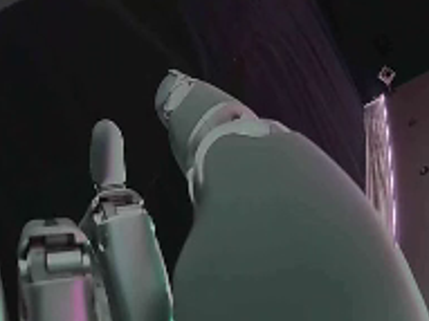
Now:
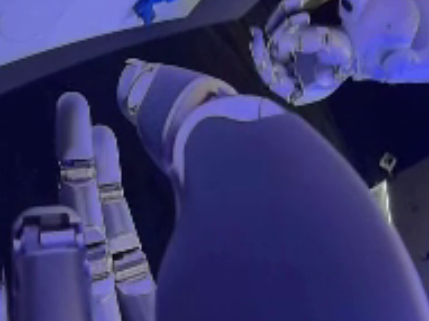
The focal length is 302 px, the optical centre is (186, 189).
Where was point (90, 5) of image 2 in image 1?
out of view
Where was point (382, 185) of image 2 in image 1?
[380, 98]
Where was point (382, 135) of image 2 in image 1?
[381, 45]
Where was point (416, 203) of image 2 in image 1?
[414, 116]
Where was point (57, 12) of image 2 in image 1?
out of view
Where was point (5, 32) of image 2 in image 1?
out of view
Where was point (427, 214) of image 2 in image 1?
[426, 128]
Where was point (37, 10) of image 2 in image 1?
out of view
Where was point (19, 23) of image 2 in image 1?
out of view
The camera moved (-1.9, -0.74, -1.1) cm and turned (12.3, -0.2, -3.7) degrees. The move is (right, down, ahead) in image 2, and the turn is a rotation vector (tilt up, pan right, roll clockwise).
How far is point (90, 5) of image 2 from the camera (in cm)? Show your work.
Same point in image 1: out of view, so can't triangulate
Depth: about 24.8 cm
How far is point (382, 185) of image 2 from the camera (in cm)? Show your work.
Same point in image 1: (380, 98)
Lens distortion: too large to triangulate
Depth: about 292.7 cm
